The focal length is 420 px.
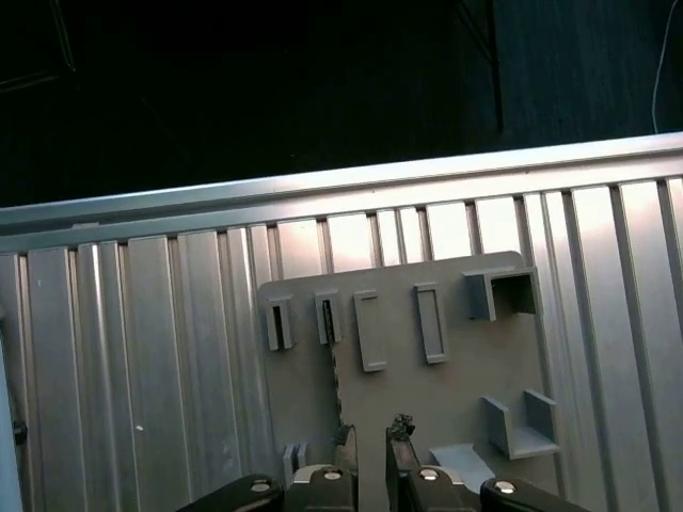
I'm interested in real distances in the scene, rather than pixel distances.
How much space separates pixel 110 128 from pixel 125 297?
1036 millimetres

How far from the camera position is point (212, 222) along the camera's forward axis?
0.334 m

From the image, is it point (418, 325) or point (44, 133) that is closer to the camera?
point (418, 325)

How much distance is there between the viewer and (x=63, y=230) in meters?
0.331

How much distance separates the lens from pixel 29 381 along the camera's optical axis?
325 millimetres

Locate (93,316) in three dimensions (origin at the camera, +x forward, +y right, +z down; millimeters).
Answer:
(328, -193, 43)

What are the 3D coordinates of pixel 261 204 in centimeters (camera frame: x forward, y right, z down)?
(34.1, -6.3, -4.6)

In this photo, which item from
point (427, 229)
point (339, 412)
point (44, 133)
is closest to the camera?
point (339, 412)

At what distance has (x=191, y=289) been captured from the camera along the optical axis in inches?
13.03

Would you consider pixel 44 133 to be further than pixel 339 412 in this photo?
Yes

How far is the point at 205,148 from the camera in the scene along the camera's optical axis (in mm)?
1162

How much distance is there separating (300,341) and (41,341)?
0.664 ft

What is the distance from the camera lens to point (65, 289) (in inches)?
12.94

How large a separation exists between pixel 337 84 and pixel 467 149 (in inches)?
15.91

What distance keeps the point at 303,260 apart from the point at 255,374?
0.314 feet

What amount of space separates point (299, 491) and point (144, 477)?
0.279 m

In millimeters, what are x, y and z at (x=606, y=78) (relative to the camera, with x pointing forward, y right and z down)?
(1189, 759, -522)

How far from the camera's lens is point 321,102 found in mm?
1173

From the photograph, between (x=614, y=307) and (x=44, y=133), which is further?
(x=44, y=133)

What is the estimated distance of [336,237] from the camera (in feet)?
1.098

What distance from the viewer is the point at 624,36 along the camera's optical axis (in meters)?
1.206

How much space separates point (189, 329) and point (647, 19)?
5.050 ft

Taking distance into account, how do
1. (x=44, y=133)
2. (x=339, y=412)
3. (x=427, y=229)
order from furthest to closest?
(x=44, y=133) → (x=427, y=229) → (x=339, y=412)
